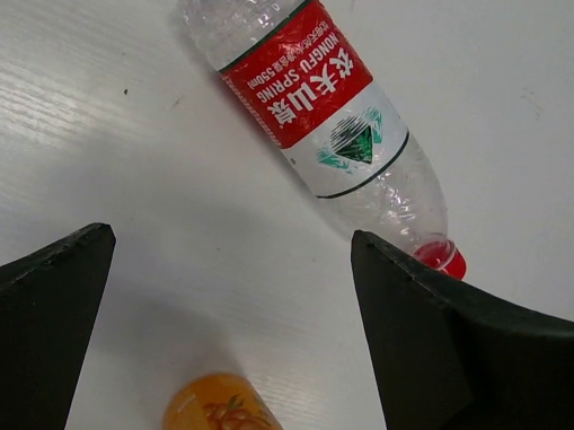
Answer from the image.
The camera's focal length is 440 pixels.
> As pictured, are the gripper fingers to the right or the left of the red-white label?
left
> Take the red-white label as the reference point: in the frame, is the orange-capped bottle up or down from it?
down
> Would the fingertips stop short of being level with the red-white label if the gripper moved 4.3 centimetres the way it points? Write 1 for yes and 0 for no.
1
